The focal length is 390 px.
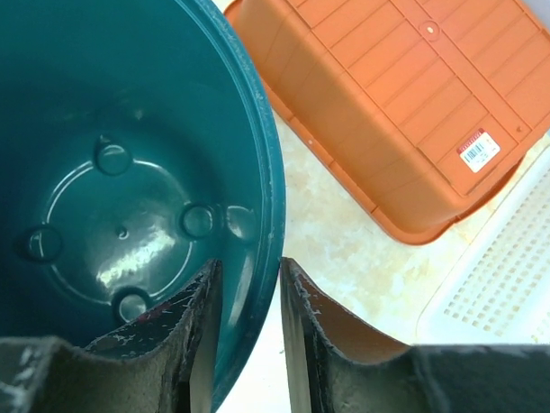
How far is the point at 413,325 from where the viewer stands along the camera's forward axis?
47.2 centimetres

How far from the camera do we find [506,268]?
44.6 centimetres

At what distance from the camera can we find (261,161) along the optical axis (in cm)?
15.0

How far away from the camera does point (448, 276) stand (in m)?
0.485

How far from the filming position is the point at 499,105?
0.404m

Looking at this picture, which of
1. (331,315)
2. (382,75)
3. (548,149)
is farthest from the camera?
(548,149)

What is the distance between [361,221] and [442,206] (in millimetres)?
102

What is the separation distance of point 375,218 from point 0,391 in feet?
1.538

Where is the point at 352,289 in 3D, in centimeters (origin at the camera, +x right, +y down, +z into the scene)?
(9.2, 9.8, 46.6)

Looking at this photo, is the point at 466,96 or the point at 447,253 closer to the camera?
the point at 466,96

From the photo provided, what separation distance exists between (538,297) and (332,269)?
0.686ft

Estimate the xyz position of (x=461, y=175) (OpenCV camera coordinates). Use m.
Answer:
(0.183, -0.030, 0.388)

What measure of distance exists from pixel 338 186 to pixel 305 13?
196 mm

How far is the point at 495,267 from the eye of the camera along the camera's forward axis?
456 mm

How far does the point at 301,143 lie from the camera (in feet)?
1.562

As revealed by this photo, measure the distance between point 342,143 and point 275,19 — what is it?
0.490ft

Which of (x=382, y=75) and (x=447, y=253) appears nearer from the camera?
(x=382, y=75)

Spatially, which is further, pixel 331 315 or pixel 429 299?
pixel 429 299

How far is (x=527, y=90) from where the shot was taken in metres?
0.411

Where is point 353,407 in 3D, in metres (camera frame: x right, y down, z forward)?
(0.010, 0.027, 0.052)

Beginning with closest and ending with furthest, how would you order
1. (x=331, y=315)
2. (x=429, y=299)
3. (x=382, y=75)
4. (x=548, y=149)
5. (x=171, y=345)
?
(x=171, y=345), (x=331, y=315), (x=382, y=75), (x=429, y=299), (x=548, y=149)

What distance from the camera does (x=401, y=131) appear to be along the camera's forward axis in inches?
15.14

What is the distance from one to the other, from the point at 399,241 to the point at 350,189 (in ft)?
0.282
